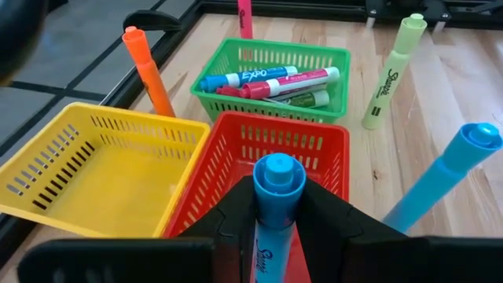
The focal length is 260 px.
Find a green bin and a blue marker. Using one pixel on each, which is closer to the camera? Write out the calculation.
Green bin: pixel (241, 55), depth ~ 32.8 cm
Blue marker: pixel (475, 142), depth ~ 12.7 cm
Compare the depths: 12.7 < 32.8
Closer to the camera: blue marker
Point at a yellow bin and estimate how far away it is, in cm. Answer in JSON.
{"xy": [93, 179], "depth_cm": 25.5}
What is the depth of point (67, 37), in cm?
226.7
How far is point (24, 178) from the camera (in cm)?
21.5
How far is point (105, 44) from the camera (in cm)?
213.9
